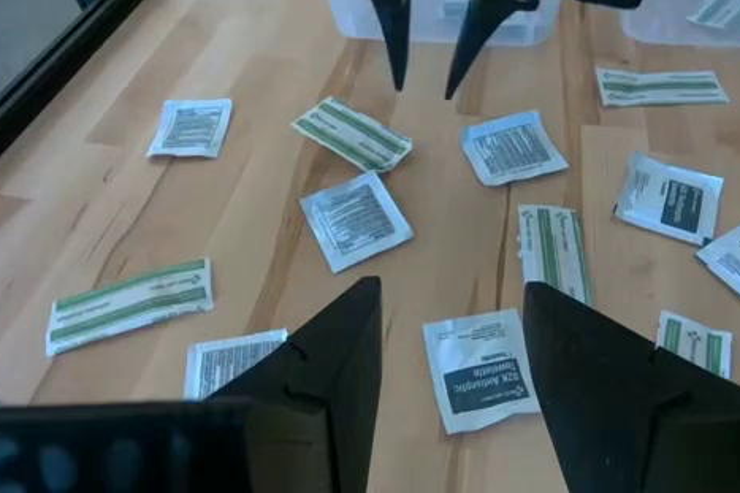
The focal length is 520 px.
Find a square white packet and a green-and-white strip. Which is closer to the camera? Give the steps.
Square white packet: pixel (476, 349), depth ≈ 25.6 cm
Green-and-white strip: pixel (370, 145), depth ≈ 34.9 cm
Compare the depths: 25.6 < 34.9
Closer: square white packet
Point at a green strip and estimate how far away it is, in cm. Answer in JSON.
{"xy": [194, 265], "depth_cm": 29.6}
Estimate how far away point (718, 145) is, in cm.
33.2
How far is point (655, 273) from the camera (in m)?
0.277
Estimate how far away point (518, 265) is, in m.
0.286
